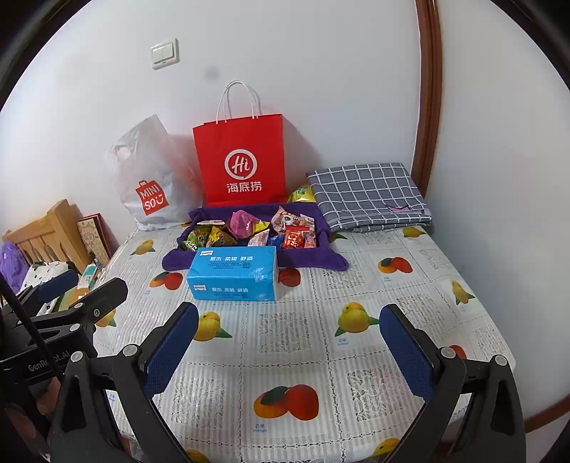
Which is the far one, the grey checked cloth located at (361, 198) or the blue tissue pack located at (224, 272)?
grey checked cloth
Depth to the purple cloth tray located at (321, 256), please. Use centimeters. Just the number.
42.8
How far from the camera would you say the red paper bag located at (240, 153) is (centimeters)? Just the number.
51.2
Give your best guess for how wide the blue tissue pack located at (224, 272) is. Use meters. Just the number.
0.099
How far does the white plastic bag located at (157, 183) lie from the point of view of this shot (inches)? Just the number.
19.6
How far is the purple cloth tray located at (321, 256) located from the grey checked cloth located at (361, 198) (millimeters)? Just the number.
264
